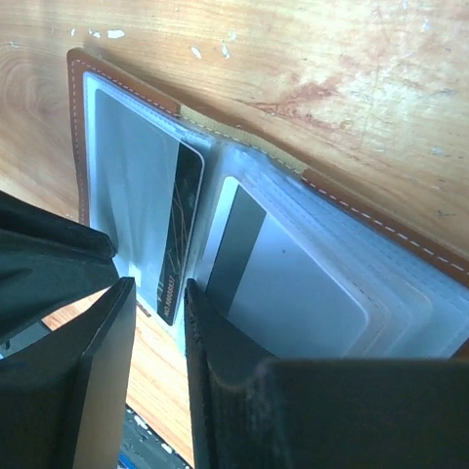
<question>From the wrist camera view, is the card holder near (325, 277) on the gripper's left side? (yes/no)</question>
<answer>no</answer>
